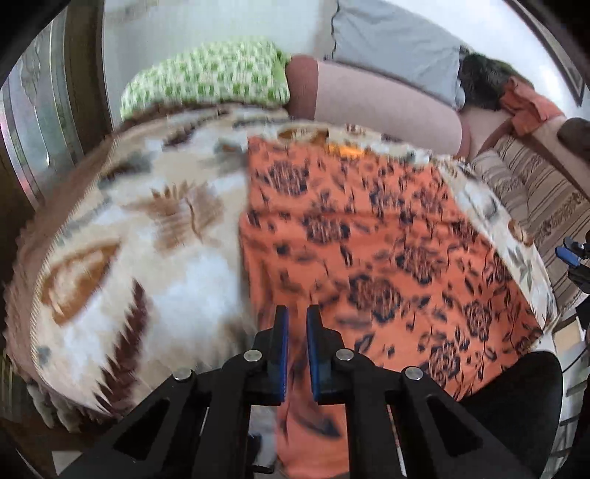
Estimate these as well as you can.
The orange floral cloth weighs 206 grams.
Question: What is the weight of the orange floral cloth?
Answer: The orange floral cloth weighs 206 grams.

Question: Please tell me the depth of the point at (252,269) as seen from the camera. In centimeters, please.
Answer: The scene depth at the point at (252,269) is 23.9 cm.

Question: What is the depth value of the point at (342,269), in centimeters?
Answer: The point at (342,269) lies at roughly 26.6 cm from the camera.

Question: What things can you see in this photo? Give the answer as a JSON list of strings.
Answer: ["orange floral cloth", "leaf-patterned blanket", "green and white pillow", "grey cushion", "pink bolster", "striped cushion", "dark bundled cloth", "black and blue gripper"]

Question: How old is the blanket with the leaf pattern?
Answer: The photo doesn't show how old the blanket is, so I can't tell.

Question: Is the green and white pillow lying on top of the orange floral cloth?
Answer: No, the green and white pillow is not on the orange floral cloth.

